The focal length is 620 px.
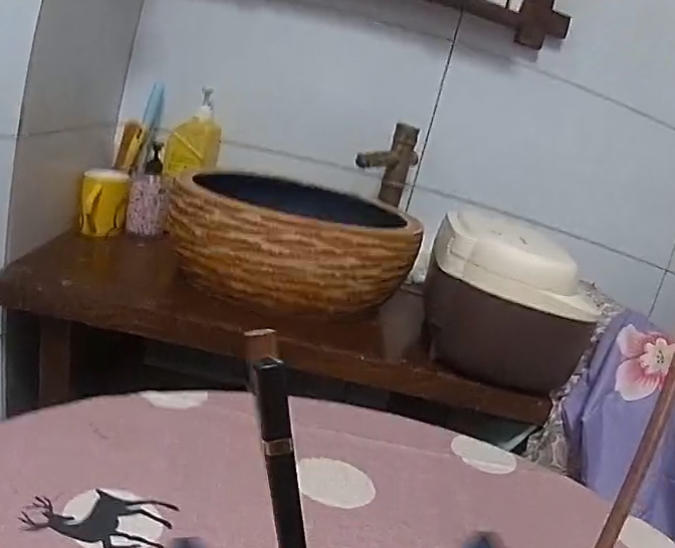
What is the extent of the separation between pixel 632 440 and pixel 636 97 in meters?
0.742

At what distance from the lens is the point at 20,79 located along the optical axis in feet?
2.428

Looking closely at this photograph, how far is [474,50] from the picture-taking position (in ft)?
3.685

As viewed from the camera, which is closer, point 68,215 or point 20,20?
point 20,20

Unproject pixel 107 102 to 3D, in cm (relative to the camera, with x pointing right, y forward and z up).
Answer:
(-42.1, 107.0, 33.3)

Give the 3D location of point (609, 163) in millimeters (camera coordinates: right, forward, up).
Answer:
(554, 1178, 247)

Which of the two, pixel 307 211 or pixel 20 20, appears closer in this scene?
pixel 20 20

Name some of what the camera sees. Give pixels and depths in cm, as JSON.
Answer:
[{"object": "rice cooker", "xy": [509, 299], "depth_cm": 72.9}, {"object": "woven basin", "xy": [292, 240], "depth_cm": 77.2}]

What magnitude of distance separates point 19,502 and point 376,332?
22.64 inches

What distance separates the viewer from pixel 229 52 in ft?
3.680

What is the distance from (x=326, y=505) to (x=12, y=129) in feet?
2.169

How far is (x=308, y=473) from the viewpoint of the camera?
49.7 cm

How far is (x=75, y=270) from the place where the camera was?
0.839 meters

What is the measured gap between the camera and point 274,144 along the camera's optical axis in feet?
3.834

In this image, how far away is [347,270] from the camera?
2.645 feet

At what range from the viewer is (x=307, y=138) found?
1166 mm

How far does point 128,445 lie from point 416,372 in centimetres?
41.3

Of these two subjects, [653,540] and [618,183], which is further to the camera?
[618,183]
